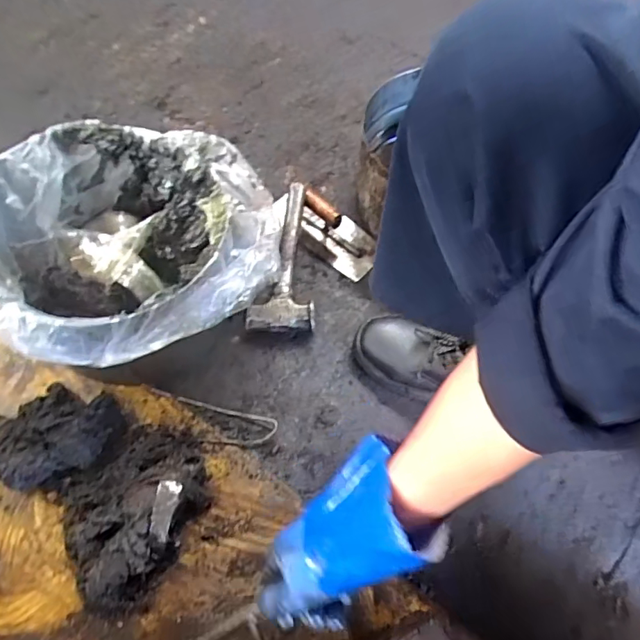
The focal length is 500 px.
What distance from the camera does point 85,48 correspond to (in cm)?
93.1

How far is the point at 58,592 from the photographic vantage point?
0.56 metres

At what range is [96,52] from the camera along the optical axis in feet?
3.07

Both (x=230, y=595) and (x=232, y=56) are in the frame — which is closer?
(x=230, y=595)

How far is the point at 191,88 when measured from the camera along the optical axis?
0.96m

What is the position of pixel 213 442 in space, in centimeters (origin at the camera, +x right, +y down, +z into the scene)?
(-13.5, 15.5, 63.8)

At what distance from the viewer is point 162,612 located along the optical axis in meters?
0.55

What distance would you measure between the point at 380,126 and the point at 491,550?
0.65 meters

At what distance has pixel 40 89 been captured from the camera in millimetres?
866

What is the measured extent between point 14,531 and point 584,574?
664 millimetres

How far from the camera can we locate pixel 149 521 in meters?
0.55

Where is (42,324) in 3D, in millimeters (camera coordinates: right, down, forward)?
(-282, 5, 511)

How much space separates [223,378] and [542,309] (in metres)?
0.47

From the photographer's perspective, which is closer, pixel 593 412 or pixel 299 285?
pixel 593 412

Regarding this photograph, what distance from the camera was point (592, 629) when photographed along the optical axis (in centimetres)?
55.9

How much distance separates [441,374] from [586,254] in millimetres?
371

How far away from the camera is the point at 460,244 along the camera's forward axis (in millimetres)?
334

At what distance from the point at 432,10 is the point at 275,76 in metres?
0.38

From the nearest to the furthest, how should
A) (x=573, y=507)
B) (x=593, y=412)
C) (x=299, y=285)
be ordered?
(x=593, y=412) < (x=573, y=507) < (x=299, y=285)

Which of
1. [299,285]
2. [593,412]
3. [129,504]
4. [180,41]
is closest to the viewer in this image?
[593,412]

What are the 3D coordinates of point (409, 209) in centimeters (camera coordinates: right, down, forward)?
(7.0, -8.5, 39.0)

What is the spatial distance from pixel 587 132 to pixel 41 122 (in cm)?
92.6

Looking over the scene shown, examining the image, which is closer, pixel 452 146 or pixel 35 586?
pixel 452 146
